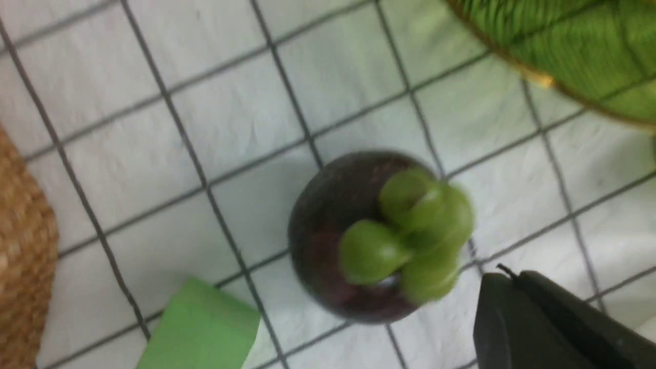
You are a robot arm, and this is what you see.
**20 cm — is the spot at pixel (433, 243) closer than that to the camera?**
yes

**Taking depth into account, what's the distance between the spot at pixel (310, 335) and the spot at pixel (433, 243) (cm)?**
9.3 cm

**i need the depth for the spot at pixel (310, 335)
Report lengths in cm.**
20.4 cm

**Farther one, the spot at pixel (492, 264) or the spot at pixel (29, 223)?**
the spot at pixel (492, 264)

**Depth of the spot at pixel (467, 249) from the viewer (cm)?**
20.6 cm

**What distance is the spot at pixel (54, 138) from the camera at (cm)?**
19.0 cm

